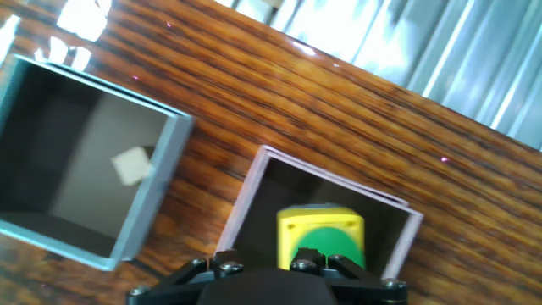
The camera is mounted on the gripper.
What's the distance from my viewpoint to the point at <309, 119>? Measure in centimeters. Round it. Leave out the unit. 40
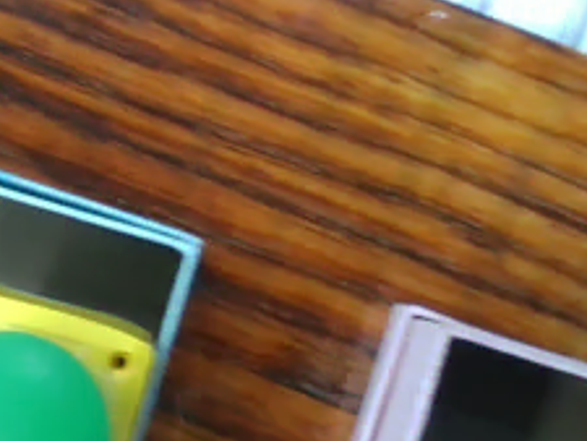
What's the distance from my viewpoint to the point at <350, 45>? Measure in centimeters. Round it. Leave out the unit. 45
